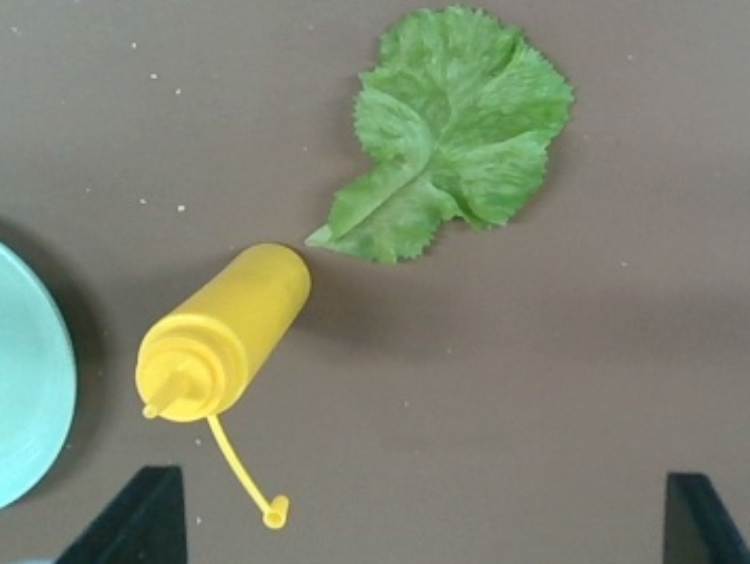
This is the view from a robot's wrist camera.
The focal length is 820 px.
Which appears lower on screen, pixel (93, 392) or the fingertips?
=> In the image, the fingertips appear lower than pixel (93, 392).
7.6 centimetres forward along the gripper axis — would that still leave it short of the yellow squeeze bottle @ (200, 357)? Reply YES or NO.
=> YES.
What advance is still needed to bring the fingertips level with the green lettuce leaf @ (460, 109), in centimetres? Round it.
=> 31 centimetres more.
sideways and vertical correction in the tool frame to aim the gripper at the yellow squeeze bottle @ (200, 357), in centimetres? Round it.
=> You'd move 11 centimetres to the left and 3 centimetres down.
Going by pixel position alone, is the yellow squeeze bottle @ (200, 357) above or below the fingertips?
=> In the image, the yellow squeeze bottle @ (200, 357) is above the fingertips.
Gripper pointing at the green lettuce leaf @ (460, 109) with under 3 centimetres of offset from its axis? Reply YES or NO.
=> NO.
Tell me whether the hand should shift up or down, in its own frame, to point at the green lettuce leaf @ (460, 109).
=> In the gripper frame, the vertical direction toward the green lettuce leaf @ (460, 109) is up.
